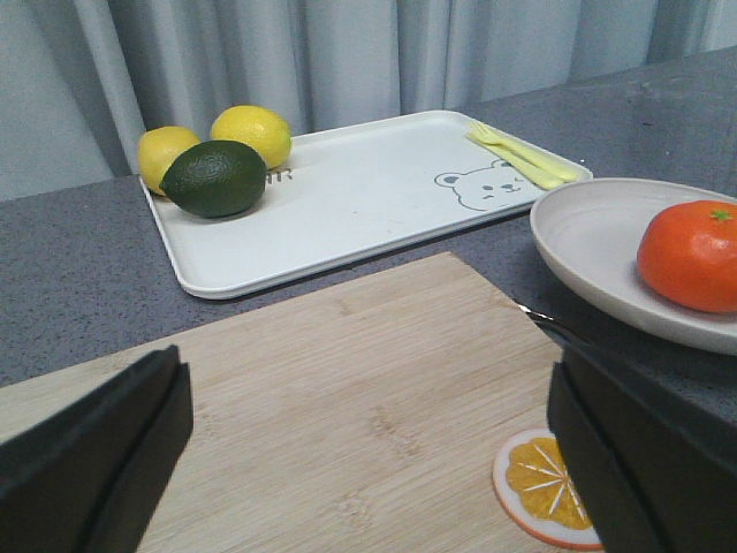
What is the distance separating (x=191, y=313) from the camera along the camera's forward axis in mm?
381

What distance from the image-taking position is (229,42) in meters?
0.634

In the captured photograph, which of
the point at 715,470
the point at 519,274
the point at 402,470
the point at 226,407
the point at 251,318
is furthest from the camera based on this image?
the point at 519,274

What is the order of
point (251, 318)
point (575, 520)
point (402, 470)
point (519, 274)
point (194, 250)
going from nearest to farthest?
point (575, 520) < point (402, 470) < point (251, 318) < point (519, 274) < point (194, 250)

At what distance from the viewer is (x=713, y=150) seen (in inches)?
23.52

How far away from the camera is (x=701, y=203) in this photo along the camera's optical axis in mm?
366

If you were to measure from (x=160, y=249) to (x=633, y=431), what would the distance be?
0.433 metres

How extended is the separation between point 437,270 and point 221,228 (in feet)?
0.649

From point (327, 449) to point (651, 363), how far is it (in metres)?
0.193

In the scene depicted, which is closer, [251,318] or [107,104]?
[251,318]

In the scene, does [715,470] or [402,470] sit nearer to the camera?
[715,470]

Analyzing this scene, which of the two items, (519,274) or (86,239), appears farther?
(86,239)

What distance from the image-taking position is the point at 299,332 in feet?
1.104

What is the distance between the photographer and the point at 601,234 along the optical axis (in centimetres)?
44.3

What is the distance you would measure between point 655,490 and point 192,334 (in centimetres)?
30.0

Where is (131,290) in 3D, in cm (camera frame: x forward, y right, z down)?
(40.9, -17.1, 2.9)

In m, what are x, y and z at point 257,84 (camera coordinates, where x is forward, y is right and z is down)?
(0.643, -0.127, -0.188)

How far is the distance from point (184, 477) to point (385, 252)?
229mm

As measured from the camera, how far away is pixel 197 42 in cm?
60.9

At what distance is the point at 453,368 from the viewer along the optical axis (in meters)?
0.306

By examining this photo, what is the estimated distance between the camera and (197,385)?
0.986 ft

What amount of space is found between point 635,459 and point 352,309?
0.279m

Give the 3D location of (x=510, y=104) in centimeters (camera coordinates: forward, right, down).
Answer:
(76.6, 19.1, -19.8)
